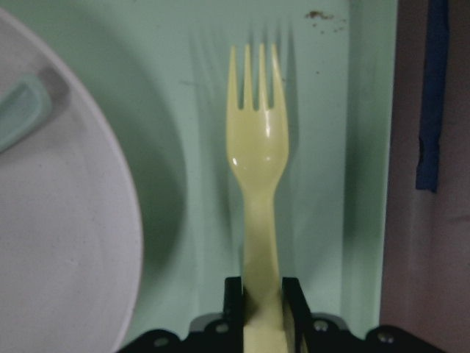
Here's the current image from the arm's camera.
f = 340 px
What lateral offset separates the plate near <70, 232> from the gripper's fingertips?

left: 3.5 inches

How big is the gap between the gripper tips and the fork handle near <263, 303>?

0.6 inches

Vertical misalignment, gripper frame, to the plate near <70, 232>: how much and which way?

up: 1.3 inches

